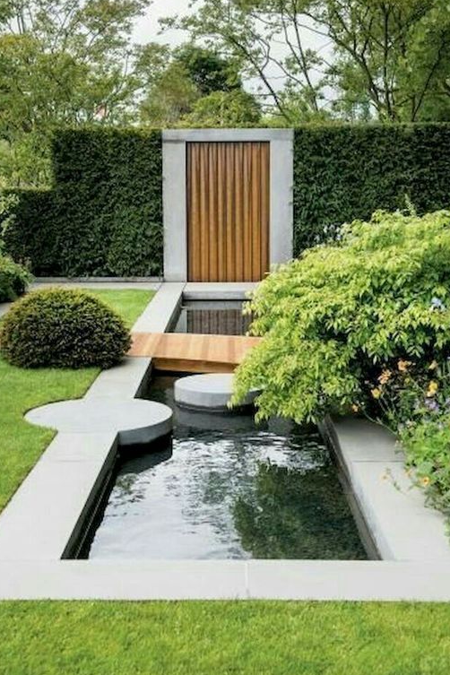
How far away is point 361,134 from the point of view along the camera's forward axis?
1345 cm

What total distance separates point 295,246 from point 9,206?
4.62 metres

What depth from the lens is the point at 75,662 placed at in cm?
273

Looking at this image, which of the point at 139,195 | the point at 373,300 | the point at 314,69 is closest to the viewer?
the point at 373,300

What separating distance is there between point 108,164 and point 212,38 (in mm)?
8134

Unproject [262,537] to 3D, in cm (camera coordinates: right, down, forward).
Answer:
(19, 101, 428)

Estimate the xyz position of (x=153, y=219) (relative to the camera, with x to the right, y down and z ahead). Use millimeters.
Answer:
(-1174, -1950, 13974)

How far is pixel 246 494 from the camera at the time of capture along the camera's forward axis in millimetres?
4849

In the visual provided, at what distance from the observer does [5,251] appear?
1384 centimetres

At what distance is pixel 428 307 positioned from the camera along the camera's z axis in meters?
5.08

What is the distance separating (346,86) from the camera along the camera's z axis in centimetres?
2053

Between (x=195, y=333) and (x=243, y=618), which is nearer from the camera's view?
(x=243, y=618)

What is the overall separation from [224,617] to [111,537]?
54.3 inches

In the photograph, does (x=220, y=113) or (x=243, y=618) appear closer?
(x=243, y=618)

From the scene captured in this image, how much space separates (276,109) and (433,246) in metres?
17.5

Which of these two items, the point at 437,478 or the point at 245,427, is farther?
the point at 245,427

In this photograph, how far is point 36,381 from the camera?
6.72m

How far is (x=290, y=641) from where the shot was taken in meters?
2.84

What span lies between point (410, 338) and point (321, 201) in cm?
889

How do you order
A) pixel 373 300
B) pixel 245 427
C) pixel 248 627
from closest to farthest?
pixel 248 627 < pixel 373 300 < pixel 245 427

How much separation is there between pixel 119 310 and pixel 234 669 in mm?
8192

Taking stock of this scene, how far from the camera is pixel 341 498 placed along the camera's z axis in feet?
15.9

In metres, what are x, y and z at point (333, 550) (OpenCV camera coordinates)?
(0.53, 1.04, 4.14)
